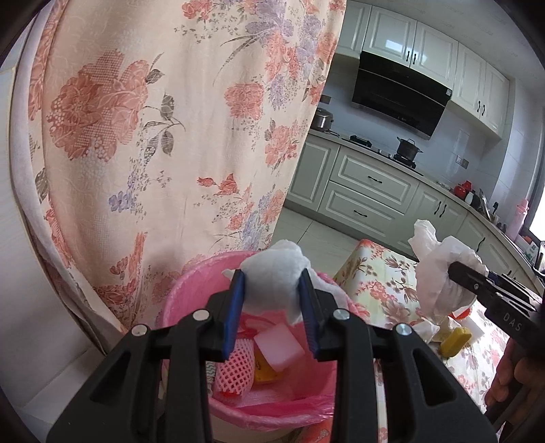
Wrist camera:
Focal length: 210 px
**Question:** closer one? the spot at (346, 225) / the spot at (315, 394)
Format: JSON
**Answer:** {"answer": "spot at (315, 394)"}

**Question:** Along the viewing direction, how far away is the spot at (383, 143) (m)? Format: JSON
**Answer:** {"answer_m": 1.83}

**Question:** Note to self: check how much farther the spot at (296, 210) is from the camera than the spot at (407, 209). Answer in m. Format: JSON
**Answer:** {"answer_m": 0.48}

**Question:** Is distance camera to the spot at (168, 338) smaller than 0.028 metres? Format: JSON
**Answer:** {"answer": false}

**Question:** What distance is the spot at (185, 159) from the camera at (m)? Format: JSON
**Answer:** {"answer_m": 0.26}

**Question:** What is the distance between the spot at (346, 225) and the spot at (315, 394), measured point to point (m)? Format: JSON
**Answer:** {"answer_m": 1.73}

